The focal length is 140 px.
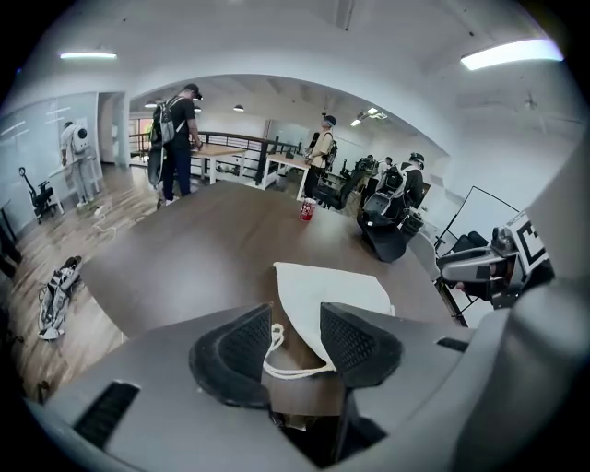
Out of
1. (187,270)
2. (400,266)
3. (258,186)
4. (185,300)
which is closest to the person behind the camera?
(185,300)

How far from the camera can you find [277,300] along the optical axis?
0.280m

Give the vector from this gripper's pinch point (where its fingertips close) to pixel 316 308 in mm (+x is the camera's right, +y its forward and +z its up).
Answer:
(35, 161, -99)

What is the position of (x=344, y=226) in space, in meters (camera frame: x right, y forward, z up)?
(0.234, 0.657, 0.046)

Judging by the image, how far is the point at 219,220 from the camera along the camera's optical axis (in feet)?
1.437

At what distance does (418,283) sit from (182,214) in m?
0.944

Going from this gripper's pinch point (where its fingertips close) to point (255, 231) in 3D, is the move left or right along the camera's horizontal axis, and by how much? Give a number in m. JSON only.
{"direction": "left", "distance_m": 0.141}

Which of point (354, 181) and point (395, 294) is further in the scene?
point (354, 181)

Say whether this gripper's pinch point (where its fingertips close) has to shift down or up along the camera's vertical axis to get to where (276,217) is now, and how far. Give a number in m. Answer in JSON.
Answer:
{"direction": "up", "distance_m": 0.129}

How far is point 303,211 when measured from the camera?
0.575 m

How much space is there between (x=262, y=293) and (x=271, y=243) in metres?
0.171

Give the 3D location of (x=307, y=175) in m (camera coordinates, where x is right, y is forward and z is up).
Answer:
(0.213, 2.528, 1.151)

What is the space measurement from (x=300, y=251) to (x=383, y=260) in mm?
351

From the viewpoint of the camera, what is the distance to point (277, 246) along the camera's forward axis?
0.418 metres

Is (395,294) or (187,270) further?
(395,294)

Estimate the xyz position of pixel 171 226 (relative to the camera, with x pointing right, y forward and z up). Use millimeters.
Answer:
(-384, 346, 29)

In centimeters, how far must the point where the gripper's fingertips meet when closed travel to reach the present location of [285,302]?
17.8

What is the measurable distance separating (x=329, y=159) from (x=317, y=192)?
0.802 meters

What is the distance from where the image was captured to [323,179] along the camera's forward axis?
2404mm

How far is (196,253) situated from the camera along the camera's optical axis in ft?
1.016

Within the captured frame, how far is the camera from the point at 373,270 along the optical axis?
44.6 cm

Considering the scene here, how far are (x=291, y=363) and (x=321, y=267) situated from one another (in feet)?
0.840

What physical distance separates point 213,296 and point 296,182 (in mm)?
4066

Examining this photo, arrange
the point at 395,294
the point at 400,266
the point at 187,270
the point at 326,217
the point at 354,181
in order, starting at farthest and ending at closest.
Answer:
the point at 354,181, the point at 326,217, the point at 400,266, the point at 395,294, the point at 187,270

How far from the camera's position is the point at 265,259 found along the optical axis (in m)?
0.364

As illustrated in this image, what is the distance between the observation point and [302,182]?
237.3 centimetres

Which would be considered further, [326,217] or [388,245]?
[326,217]
